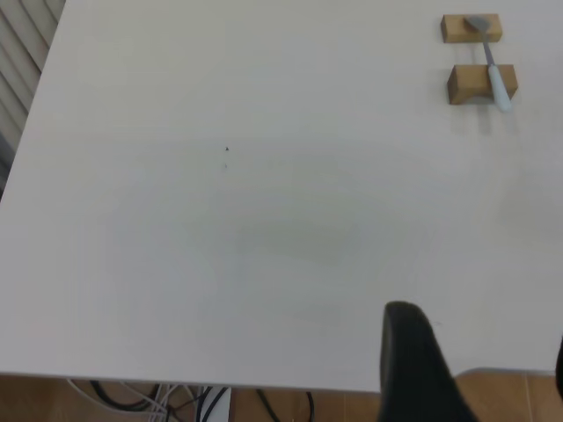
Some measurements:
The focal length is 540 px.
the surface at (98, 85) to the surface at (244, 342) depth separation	122mm
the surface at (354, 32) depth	608mm
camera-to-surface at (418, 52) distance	593mm
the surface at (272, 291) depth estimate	481mm
